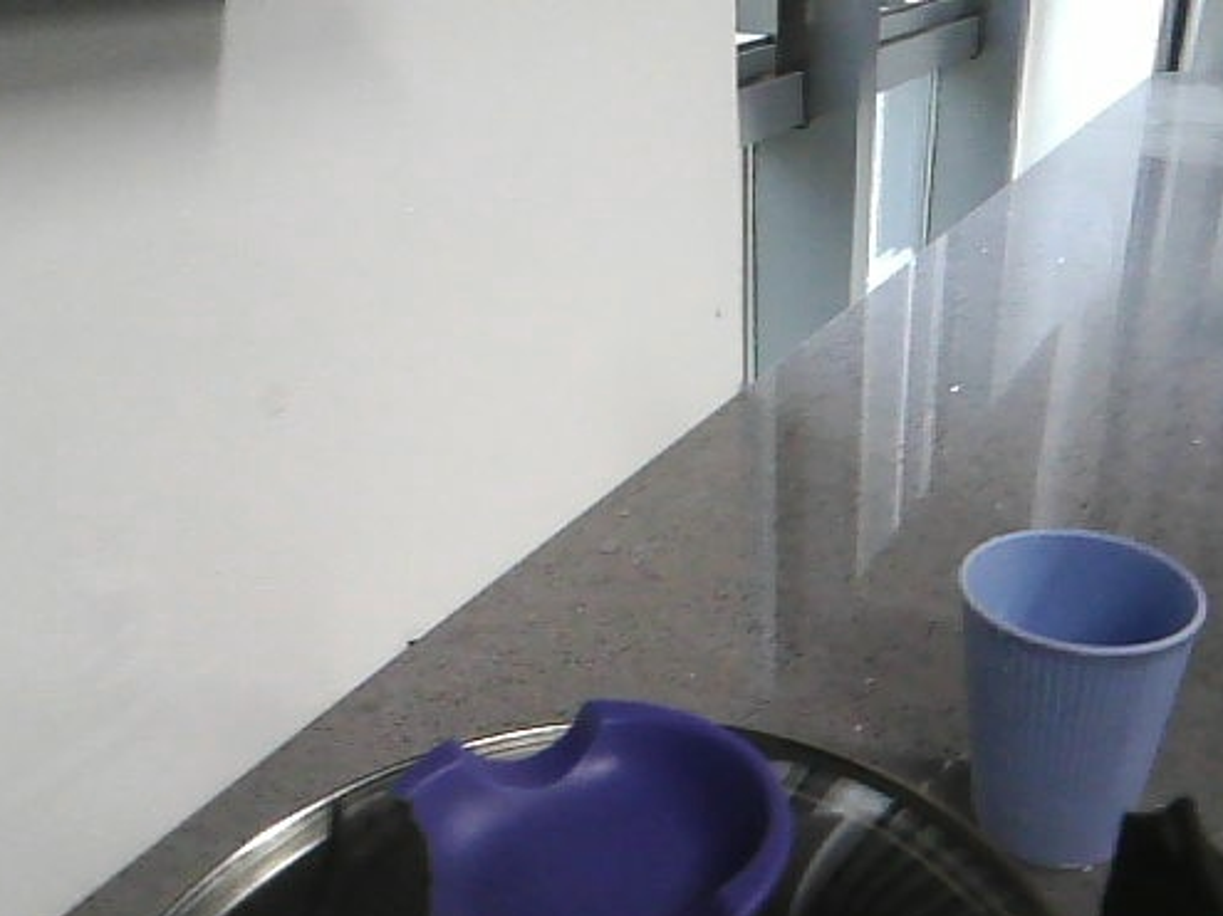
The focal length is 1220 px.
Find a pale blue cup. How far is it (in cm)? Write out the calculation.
Location: (1080, 620)
Edges: (1083, 531), (1083, 865)
Apparent size = 865 − 531 = 334 px
True size ≈ 12.0 cm
Distance from the camera = focal length × true size / apparent size = 1220 × 12.0 / 334 = 43.8 cm
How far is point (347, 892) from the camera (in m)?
0.092
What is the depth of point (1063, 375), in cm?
85.9
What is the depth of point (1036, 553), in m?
0.450
